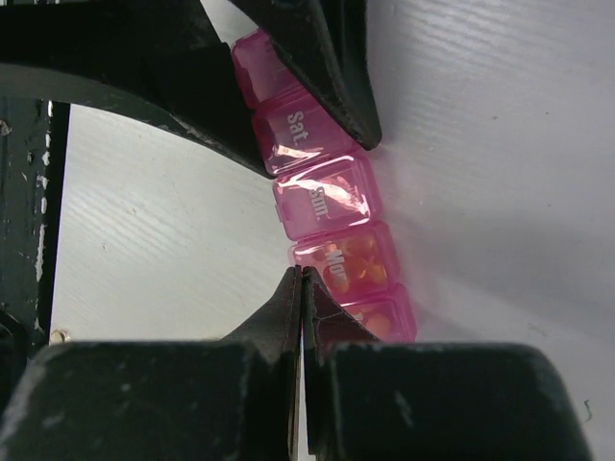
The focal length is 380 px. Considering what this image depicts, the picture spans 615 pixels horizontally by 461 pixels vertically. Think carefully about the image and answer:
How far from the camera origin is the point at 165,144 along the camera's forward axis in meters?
0.205

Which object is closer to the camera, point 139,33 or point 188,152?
point 139,33

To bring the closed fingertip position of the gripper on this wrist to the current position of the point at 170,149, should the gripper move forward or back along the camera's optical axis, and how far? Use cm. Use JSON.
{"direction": "forward", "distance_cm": 5.5}

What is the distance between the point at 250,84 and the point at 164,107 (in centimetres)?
4.4

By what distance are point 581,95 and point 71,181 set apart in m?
0.274

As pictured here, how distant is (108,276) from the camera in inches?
9.73

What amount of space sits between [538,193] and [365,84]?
0.247 ft

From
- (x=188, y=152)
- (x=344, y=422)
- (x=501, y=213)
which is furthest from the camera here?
(x=188, y=152)

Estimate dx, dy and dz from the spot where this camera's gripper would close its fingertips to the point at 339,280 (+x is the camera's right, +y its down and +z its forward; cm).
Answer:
(1.5, 0.3, 0.3)

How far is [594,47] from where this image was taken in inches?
4.83

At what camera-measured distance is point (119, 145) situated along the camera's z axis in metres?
0.219

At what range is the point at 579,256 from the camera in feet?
0.447

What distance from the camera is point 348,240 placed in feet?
0.486

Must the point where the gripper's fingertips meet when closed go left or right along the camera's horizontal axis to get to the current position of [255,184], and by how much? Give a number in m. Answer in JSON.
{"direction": "left", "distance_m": 0.024}

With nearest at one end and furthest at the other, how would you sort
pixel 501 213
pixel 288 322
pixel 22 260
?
pixel 288 322, pixel 501 213, pixel 22 260

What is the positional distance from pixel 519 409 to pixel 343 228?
0.390ft

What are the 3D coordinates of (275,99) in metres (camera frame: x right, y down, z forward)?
(-0.013, -0.053, 0.149)

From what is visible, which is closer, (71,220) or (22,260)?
(71,220)

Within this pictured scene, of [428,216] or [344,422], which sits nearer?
[344,422]

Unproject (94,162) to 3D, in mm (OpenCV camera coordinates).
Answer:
(-132, -43, 231)

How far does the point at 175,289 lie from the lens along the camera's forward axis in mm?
224

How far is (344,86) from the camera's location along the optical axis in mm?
115

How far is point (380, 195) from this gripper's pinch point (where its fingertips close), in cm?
4.8

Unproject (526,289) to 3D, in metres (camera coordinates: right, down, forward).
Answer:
(0.086, 0.023, 0.146)

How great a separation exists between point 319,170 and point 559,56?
91 millimetres

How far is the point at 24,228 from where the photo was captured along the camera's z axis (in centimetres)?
27.2

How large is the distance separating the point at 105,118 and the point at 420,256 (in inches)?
7.63
